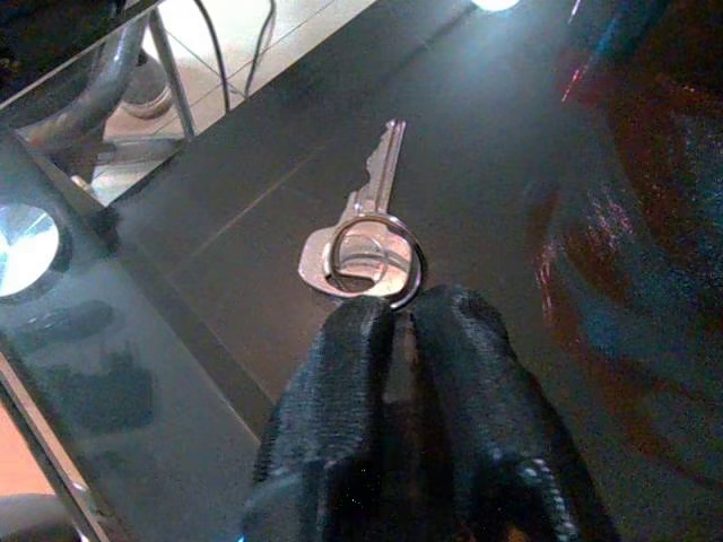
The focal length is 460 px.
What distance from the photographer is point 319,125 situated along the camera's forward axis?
0.163 m

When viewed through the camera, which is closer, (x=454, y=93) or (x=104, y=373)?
(x=104, y=373)

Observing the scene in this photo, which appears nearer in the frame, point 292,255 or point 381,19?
point 292,255

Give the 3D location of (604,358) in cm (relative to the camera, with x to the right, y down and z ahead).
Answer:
(5.6, 2.1, 10.4)

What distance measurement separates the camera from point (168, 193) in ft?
0.502

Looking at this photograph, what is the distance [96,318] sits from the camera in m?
0.128

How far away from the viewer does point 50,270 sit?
0.129 metres

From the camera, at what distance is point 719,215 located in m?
0.120

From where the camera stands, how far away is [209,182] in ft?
0.503

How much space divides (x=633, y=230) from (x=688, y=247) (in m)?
0.013

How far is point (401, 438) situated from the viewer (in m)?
0.094

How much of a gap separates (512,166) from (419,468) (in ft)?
0.305

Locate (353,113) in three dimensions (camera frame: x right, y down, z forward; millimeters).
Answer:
(-3, -56, 166)

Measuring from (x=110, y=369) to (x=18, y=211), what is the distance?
5.7 centimetres

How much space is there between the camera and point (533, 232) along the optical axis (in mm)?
122

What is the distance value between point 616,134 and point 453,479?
111mm

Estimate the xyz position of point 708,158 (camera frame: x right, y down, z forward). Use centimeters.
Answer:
(10.5, -3.3, 13.6)

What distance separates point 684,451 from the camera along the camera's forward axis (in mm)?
107

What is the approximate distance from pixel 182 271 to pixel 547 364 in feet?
0.343

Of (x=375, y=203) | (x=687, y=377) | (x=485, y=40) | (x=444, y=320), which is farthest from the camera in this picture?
(x=485, y=40)

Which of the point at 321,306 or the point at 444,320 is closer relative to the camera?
the point at 444,320

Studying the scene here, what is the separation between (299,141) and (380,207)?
4.1cm

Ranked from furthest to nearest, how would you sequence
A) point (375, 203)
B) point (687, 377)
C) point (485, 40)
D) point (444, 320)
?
point (485, 40) → point (375, 203) → point (687, 377) → point (444, 320)
